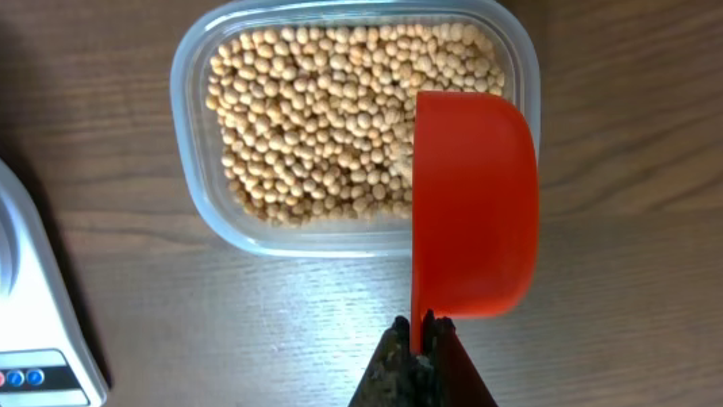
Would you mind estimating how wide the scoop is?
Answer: roughly 0.03 m
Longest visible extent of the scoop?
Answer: Probably 0.05 m.
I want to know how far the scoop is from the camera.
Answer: 0.10 m from the camera.
